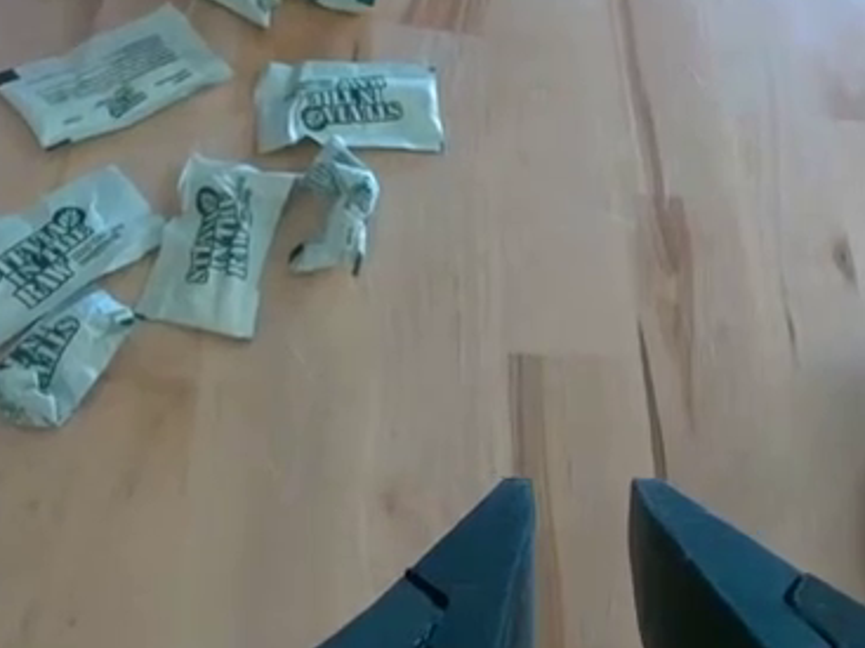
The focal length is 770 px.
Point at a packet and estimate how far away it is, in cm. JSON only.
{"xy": [144, 64], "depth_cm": 24.2}
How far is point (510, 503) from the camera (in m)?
0.10
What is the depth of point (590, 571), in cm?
21.5
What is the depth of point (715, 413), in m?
0.24
